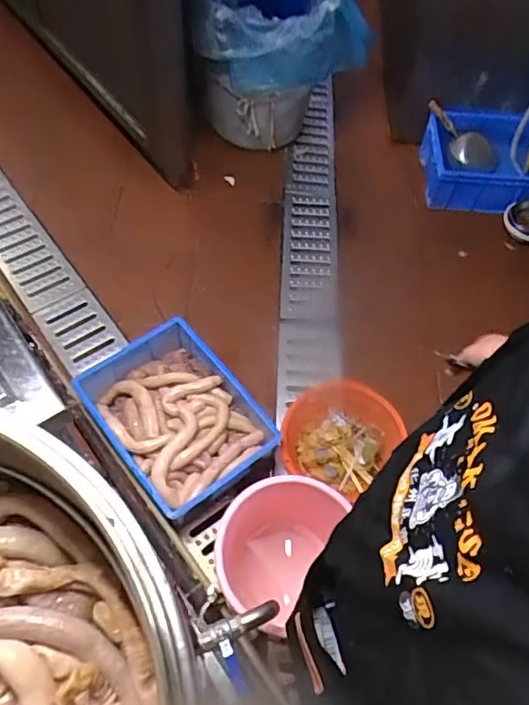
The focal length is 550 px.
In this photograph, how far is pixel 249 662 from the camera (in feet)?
3.992

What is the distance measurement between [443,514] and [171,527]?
1.161 meters

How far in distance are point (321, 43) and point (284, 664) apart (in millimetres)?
2130

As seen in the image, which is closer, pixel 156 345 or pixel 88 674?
pixel 88 674

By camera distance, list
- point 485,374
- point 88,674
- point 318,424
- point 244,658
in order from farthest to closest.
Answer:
point 318,424 → point 244,658 → point 88,674 → point 485,374

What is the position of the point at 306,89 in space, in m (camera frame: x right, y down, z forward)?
(0.194, -1.212, 2.526)

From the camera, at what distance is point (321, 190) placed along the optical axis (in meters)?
2.342

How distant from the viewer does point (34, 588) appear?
1.797 ft

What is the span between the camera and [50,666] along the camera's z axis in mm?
528

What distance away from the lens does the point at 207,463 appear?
4.775 feet

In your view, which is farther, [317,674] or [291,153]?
[291,153]

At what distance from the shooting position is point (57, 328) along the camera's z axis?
5.802 feet

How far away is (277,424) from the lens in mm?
1596

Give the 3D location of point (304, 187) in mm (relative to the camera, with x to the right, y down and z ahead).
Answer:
(172, -704, 2329)

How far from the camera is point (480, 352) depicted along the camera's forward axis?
31.89 inches

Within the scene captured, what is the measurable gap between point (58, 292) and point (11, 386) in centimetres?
91.7

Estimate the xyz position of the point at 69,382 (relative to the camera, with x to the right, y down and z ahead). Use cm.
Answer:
(-56.3, 8.5, 157.7)

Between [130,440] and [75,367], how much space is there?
0.392 metres

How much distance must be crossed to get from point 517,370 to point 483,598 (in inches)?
5.35

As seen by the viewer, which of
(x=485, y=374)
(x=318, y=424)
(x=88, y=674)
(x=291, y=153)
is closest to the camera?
(x=485, y=374)

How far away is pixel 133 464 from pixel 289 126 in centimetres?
177.4

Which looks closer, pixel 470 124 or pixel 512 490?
pixel 512 490

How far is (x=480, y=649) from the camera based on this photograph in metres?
0.256
